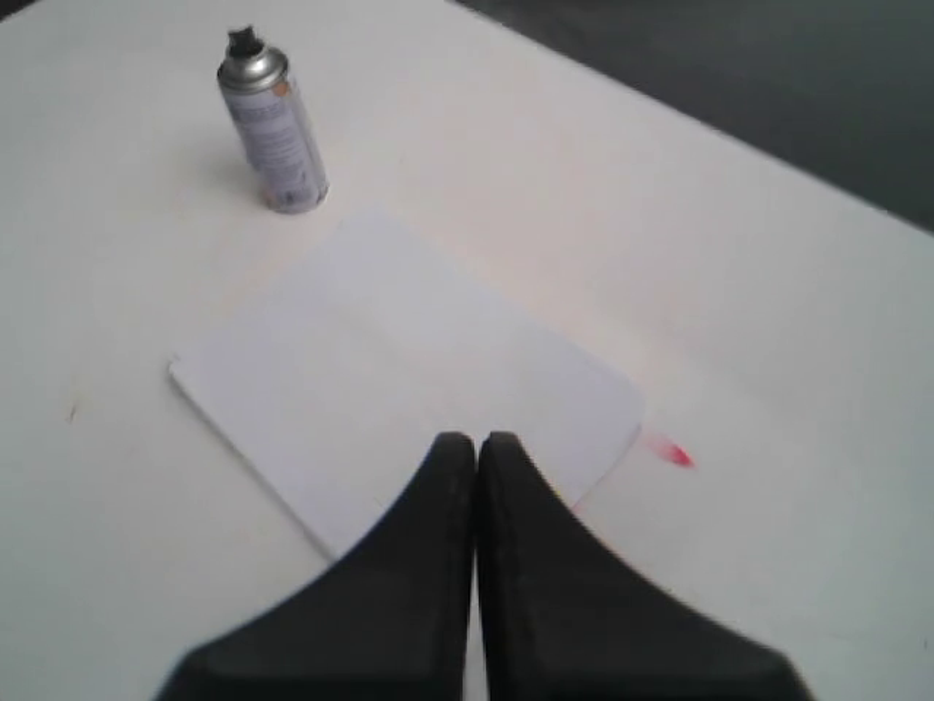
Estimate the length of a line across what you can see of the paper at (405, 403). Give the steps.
Actual size ≈ 23.2 cm
Edges: (290, 508), (513, 306)
Size in pixels = √((513 - 290)² + (508 - 306)²) = 301 px
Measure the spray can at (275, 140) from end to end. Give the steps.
Actual size ≈ 16.3 cm
Edges: (239, 29), (299, 212)
Size in pixels = √((299 - 239)² + (212 - 29)²) = 193 px
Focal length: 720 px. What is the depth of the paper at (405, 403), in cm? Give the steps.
Distance from the camera = focal length · actual size / size in pixels = 720 · 23.2 / 301 = 55.5 cm
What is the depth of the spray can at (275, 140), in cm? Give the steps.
Distance from the camera = focal length · actual size / size in pixels = 720 · 16.3 / 193 = 60.8 cm
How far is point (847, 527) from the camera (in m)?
0.471
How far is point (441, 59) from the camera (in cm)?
79.7
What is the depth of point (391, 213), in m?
0.667
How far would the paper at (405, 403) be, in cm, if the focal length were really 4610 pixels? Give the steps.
Distance from the camera = focal length · actual size / size in pixels = 4610 · 23.2 / 301 = 355.3 cm
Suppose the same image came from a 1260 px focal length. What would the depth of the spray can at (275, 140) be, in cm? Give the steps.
Distance from the camera = focal length · actual size / size in pixels = 1260 · 16.3 / 193 = 106.4 cm
